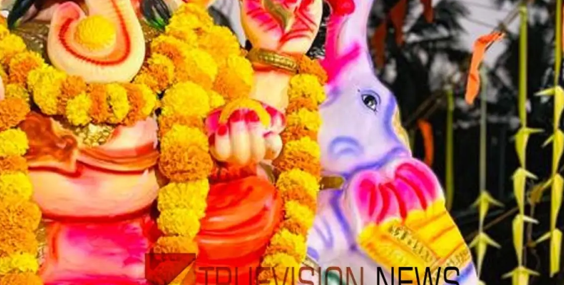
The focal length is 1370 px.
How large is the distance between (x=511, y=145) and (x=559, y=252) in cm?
688

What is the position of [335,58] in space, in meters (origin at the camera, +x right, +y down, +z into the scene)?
(0.13, -0.20, 3.36)

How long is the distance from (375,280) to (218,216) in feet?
1.35

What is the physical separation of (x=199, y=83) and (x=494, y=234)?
24.0 ft

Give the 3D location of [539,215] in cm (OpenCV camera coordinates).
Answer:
(157, 44, 855)

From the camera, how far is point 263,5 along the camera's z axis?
10.3 feet

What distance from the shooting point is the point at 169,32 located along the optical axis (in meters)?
3.22

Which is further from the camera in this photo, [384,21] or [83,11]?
[384,21]

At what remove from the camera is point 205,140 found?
9.91 ft

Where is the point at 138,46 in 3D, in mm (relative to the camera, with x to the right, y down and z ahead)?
(-325, -218, 3099)

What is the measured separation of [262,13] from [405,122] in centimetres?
432

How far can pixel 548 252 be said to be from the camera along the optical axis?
25.0ft

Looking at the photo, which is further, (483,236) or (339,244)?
(483,236)

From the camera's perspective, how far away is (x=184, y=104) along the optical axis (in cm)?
304

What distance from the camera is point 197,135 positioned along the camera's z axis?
3.01 m

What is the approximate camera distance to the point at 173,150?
2.99 metres

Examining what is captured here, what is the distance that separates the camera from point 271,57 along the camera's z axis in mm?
3156

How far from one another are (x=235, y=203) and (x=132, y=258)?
0.26 metres

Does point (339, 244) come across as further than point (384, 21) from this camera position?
No

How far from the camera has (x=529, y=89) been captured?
1108 cm

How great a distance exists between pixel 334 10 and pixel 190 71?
0.50 meters
